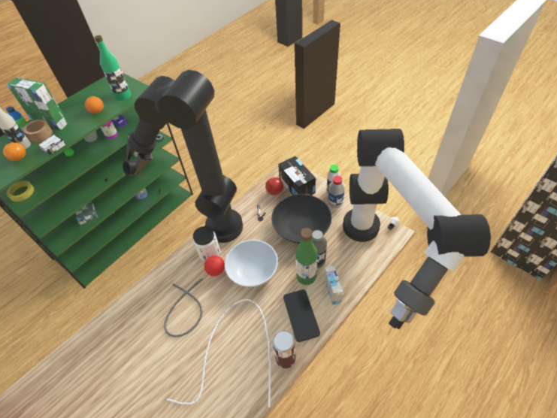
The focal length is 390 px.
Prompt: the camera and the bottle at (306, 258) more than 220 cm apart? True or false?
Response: false

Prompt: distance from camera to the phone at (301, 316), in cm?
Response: approximately 109.2 cm

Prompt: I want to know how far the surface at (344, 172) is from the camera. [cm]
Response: approximately 262.5 cm

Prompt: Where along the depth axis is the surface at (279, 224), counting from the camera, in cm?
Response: approximately 128.0 cm

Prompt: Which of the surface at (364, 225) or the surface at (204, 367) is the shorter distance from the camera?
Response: the surface at (204, 367)

